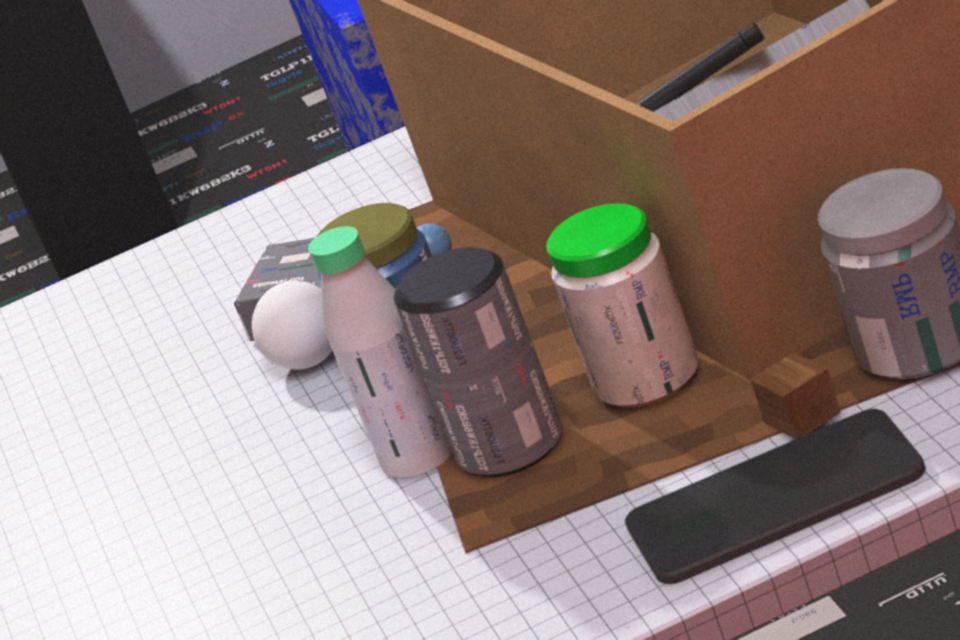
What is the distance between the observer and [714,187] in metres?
1.68

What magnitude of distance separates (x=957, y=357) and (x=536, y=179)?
1.065 feet

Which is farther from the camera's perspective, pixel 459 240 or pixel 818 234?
pixel 459 240

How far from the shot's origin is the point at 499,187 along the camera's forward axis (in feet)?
6.36

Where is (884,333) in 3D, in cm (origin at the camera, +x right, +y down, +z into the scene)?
(22.5, 0.8, 166.5)

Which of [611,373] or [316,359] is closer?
[611,373]

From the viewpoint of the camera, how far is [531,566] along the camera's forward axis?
164.9 centimetres

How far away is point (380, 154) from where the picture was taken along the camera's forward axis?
216.9cm

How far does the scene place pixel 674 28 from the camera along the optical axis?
211.0cm

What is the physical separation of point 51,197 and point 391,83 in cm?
223.0

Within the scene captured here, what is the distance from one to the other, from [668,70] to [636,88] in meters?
0.03

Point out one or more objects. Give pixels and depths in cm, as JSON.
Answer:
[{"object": "jar", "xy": [895, 271], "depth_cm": 164.1}, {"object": "phone", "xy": [773, 495], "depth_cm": 161.7}]

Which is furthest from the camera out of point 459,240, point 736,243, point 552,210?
point 459,240

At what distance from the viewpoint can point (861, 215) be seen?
165.4 centimetres

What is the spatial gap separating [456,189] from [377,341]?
30.9 cm

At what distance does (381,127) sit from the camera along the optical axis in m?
3.75

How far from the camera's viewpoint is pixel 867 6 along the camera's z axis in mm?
1931

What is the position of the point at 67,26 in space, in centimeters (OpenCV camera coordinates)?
(-56.5, -40.2, 409.3)
